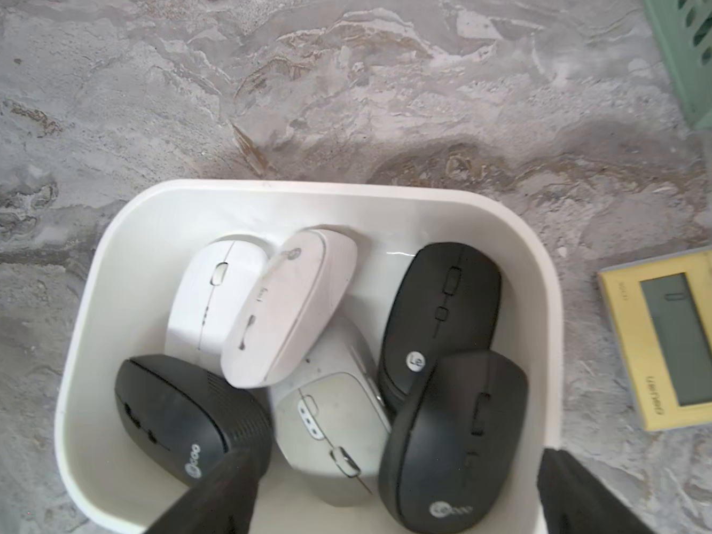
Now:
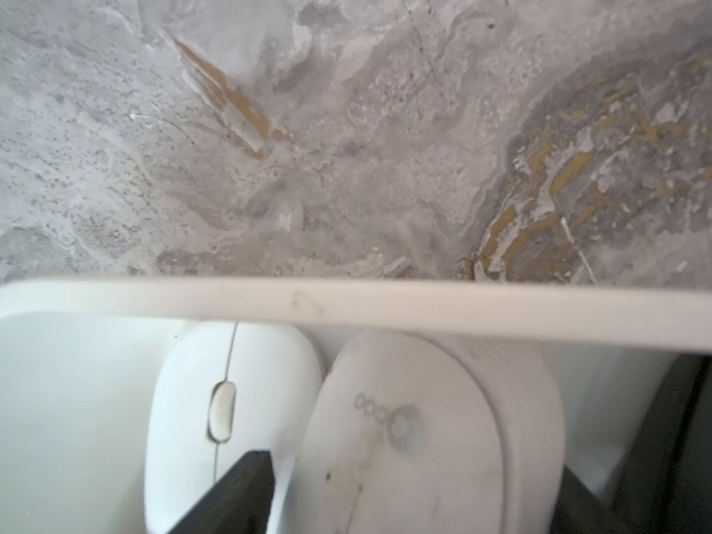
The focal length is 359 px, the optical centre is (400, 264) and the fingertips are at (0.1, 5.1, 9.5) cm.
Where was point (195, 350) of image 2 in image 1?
[212, 250]
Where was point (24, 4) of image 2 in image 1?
[162, 100]
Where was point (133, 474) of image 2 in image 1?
[165, 305]
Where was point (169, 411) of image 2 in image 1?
[194, 272]
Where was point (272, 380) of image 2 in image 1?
[245, 264]
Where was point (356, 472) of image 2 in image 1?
[271, 266]
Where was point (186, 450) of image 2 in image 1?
[198, 287]
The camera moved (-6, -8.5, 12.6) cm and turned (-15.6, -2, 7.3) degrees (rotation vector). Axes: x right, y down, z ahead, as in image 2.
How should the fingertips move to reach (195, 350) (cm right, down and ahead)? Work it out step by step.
Same point in image 1: (212, 250)
Lens distortion: small
Without the rotation = (212, 250) rotated by (15.6, 2, -7.3) degrees = (214, 174)
Parallax in y = 174 - 350 = -176 px
Pixels from centre = 174 - 264 = -90 px
Depth = (focal length × move down - pixels from centre × move ahead) / parallax = (359 × (-8.5) - (-90) × 12.6) / (-176) = (-3051.5 - (-1134)) / (-176) = -1917.5 / (-176) = 10.9 cm
Right of the camera ≈ -6.2 cm
Down from the camera ≈ 2.4 cm
From the fingertips = (right, down, depth) - fingertips = (-6.2, 2.4, 10.9) - (0.1, 5.1, 9.5) = (-6.3, -2.7, 1.4) cm
Between the fingers? no
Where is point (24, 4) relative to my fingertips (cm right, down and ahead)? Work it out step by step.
Same point in image 1: (162, 100)
Lens distortion: small, but non-square pixels can throw off triangulation
Estimated depth ≈ 14.8 cm
Right of the camera ≈ -15.6 cm
Down from the camera ≈ -10.1 cm
From the fingertips = (right, down, depth) - fingertips = (-15.6, -10.1, 14.8) - (0.1, 5.1, 9.5) = (-15.7, -15.2, 5.3) cm
Between the fingers? no
